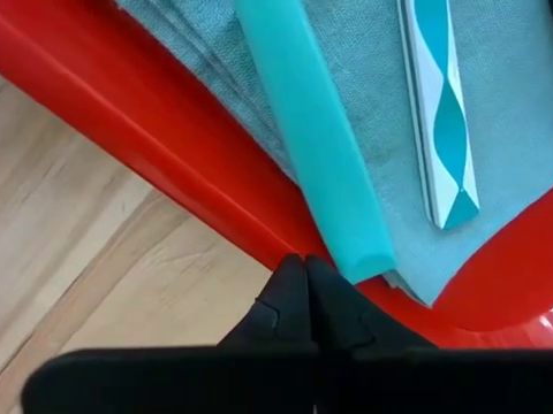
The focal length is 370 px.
Find the depth of the teal handle @ <309, 137>. Give it in cm. -> 10.2cm
Distance between the teal handle @ <309, 137> and point <539, 108> please
Give it in cm. -> 8.4cm
Can you estimate how far point <203, 250> is from point <7, 158>? Give it in cm. -> 6.3cm
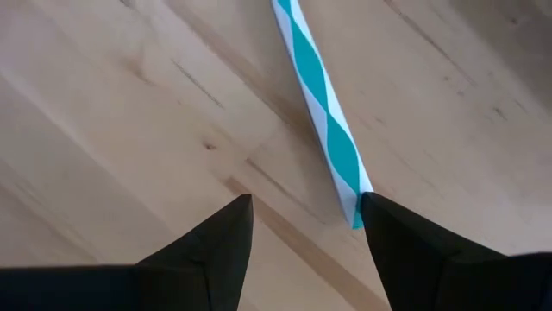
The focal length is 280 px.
Find the depth of the teal-striped straw @ <321, 104>. Give it in cm. -> 10.4cm
Distance between the teal-striped straw @ <321, 104> and point <436, 255> please
Give it in cm. -> 6.3cm
Can you estimate how far point <223, 196> is from point <47, 153>? Give it in cm. -> 10.1cm
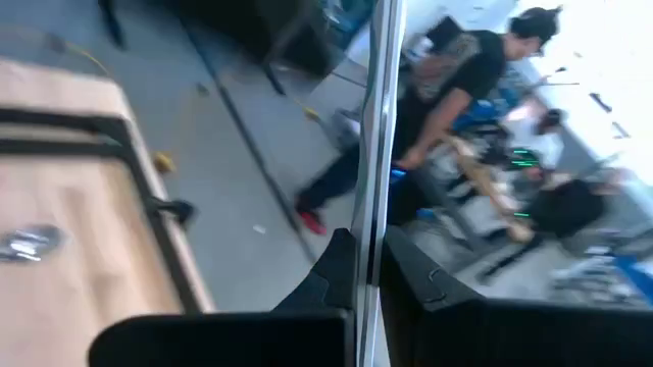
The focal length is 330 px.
Find the depth of the thin metal utensil @ <371, 121>. Give it in cm. -> 9.6cm
Distance between point <108, 316> and the thin metal utensil @ <371, 121> please
Give it in cm. -> 45.5cm
Can you estimate how far point <131, 79> is from point <274, 208>? Give it in cm. -> 113.1cm
